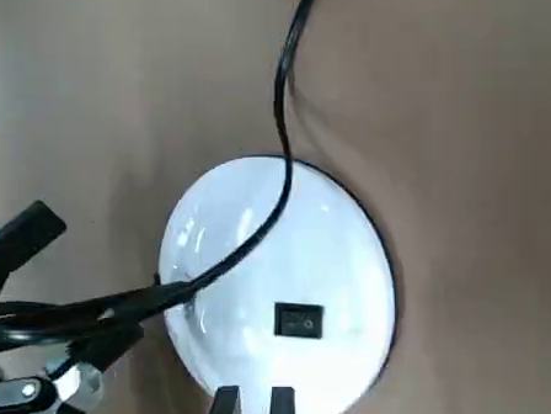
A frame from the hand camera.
<question>Before I pick it up, is the small black switch wider than 3 centimetres? (Y/N)</question>
<answer>N.</answer>
<question>What is the depth value of the small black switch? Round it.</question>
<answer>Around 22 centimetres.</answer>
